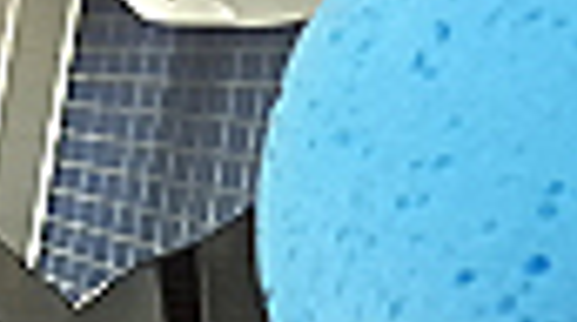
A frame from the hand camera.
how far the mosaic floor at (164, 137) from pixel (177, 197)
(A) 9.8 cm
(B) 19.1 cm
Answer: (A) 9.8 cm
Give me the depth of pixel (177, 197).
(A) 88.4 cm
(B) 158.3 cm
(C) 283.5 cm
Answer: (A) 88.4 cm
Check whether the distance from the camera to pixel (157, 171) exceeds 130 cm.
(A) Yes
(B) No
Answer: (B) No
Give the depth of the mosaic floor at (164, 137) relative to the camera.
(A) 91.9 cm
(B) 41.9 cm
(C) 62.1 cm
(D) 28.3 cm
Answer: (A) 91.9 cm
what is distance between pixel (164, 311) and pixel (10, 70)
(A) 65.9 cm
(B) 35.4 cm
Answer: (A) 65.9 cm
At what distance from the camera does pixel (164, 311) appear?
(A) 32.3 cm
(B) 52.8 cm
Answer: (B) 52.8 cm
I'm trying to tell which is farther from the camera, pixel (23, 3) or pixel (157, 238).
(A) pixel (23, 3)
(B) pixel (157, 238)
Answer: (A) pixel (23, 3)
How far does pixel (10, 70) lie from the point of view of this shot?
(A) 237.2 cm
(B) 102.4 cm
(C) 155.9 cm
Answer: (B) 102.4 cm
